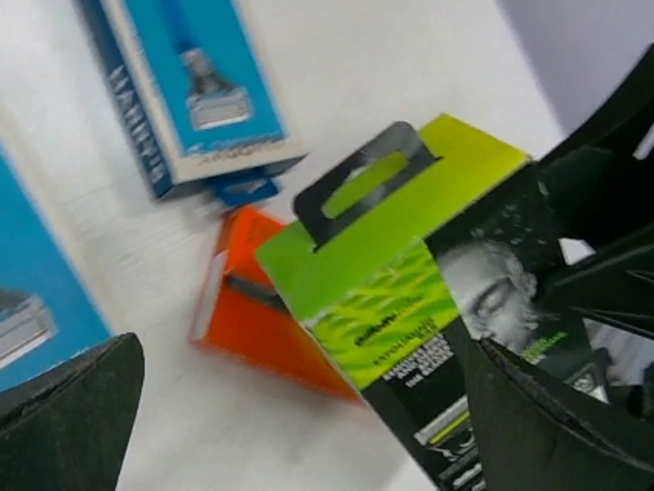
Out of the spot at pixel (33, 334) and the spot at pixel (51, 430), which one is the farther away?
Answer: The spot at pixel (33, 334)
Which one is more distant from the lens: the spot at pixel (467, 60) or the spot at pixel (31, 302)?
Answer: The spot at pixel (467, 60)
40 centimeters — is the spot at pixel (497, 145) closer than that to the camera? (yes/no)
Answer: Yes
Depth estimate for the spot at pixel (159, 320), please. In centimeters, please.
Answer: 36.8 centimeters
Depth estimate for the spot at pixel (497, 248), please. In centimeters, please.
Answer: 21.9 centimeters
